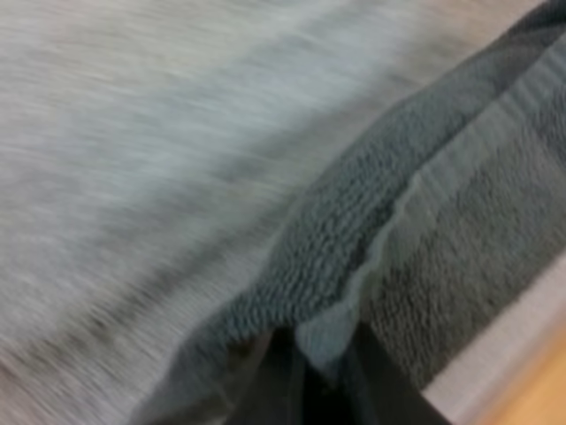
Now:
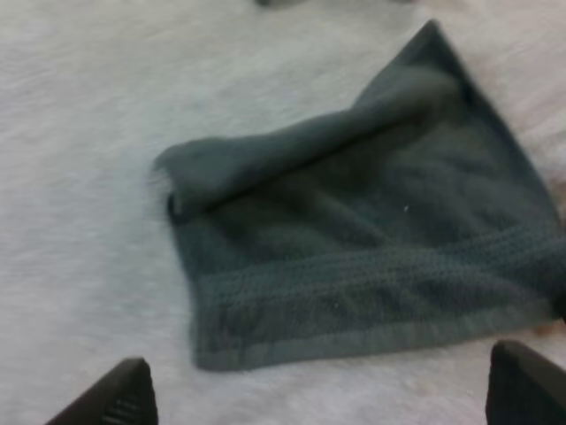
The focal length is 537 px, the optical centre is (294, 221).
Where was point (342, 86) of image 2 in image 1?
out of view
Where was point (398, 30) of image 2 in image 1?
out of view
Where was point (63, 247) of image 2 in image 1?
out of view
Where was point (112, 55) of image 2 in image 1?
out of view
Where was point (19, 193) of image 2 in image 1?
out of view
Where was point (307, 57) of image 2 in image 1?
out of view
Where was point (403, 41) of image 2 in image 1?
out of view
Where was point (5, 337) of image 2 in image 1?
out of view
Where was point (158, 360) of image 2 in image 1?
out of view
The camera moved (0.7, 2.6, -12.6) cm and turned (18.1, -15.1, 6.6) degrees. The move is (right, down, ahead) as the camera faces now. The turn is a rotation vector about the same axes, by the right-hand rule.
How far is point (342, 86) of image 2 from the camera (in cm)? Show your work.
In image 1: out of view, so can't triangulate
Depth by eye: about 41.9 cm
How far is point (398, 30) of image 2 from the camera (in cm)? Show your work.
In image 1: out of view, so can't triangulate
Depth by eye: about 45.3 cm
